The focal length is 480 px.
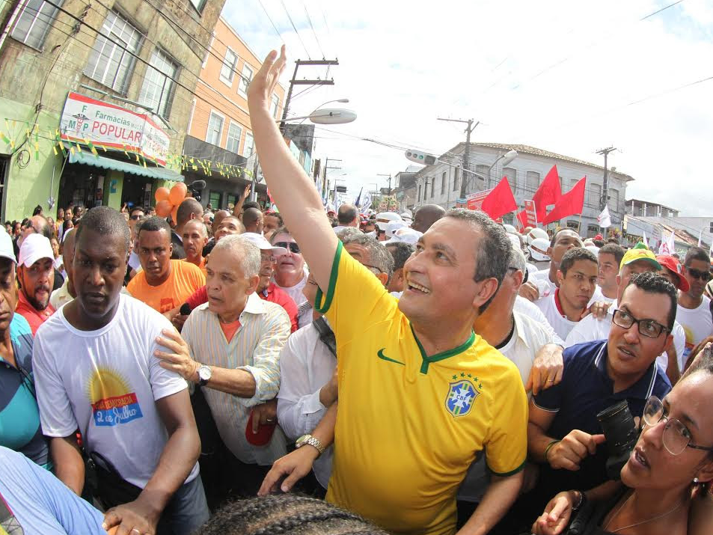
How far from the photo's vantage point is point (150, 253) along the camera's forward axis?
153 inches

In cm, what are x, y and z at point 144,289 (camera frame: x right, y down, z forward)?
(-170, 18, 396)

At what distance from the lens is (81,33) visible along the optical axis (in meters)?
12.4

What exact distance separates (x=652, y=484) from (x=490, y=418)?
54 cm

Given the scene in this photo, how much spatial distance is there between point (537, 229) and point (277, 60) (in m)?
6.63

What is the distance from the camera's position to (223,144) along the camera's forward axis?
950 inches

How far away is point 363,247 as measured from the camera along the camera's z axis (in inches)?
109

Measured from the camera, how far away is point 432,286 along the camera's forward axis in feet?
5.94

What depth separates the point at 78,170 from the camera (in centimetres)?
1432

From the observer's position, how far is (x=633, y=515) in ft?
5.32

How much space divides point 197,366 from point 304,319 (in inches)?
41.4

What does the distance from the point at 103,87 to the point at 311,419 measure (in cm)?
1496

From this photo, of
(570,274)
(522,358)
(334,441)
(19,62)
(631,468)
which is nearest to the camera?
(631,468)

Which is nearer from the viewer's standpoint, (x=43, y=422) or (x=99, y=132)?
(x=43, y=422)

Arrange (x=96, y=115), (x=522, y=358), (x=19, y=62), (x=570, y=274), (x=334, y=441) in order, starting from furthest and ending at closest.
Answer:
(x=96, y=115)
(x=19, y=62)
(x=570, y=274)
(x=522, y=358)
(x=334, y=441)

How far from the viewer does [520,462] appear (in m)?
1.85

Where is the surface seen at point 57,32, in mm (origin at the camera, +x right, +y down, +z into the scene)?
(-7082, -5583, 11736)

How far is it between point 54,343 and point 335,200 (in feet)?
81.2

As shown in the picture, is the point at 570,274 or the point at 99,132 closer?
the point at 570,274

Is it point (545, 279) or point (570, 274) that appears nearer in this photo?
point (570, 274)

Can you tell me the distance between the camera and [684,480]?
1521mm

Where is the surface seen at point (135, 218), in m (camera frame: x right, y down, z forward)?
(-4.00, -0.88, 8.91)

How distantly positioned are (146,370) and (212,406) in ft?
2.29
